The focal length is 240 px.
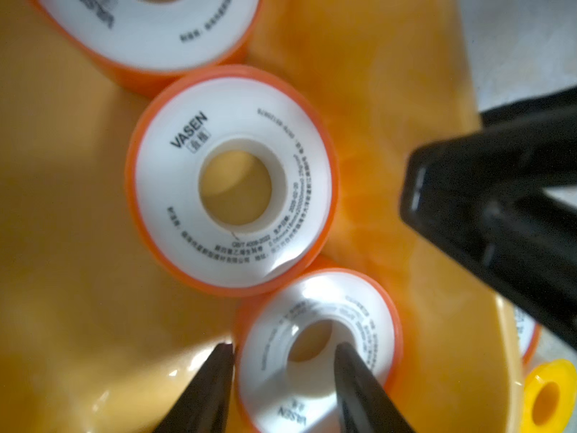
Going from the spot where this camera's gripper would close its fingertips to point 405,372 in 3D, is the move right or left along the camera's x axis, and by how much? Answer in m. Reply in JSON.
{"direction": "right", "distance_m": 0.048}

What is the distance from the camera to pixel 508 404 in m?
0.070

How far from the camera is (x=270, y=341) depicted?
0.089 meters

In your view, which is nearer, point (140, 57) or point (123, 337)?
point (140, 57)

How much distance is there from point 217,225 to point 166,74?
1.87 inches

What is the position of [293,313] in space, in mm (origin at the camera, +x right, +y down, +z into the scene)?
(2, 34, 90)

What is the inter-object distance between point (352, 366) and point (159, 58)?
10.9 cm

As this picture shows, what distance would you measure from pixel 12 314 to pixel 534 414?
0.907 ft

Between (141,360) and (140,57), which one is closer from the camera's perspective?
(140,57)

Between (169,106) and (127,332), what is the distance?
0.281ft

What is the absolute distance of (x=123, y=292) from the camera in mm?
98

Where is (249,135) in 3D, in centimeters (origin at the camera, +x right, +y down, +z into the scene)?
(-1.4, -2.7, 8.5)

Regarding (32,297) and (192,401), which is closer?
(192,401)

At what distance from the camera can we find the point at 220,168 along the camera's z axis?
0.103 meters

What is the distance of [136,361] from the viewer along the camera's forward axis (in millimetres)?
101

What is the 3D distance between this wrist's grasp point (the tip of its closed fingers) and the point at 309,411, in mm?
23

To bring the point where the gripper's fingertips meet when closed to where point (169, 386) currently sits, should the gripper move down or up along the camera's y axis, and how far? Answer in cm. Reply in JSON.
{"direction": "down", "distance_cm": 1.9}

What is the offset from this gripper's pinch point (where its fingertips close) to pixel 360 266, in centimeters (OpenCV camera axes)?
(3.3, -2.9, 1.7)

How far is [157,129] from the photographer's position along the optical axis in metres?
0.076

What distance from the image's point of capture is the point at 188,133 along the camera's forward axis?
0.259 ft

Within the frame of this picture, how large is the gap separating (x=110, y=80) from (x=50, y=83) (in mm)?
20

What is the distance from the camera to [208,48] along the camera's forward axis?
78 mm

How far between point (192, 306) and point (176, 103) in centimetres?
7.6

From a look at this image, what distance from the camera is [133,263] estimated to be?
98mm

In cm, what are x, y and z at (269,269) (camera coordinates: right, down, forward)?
(-0.7, 1.8, 8.8)
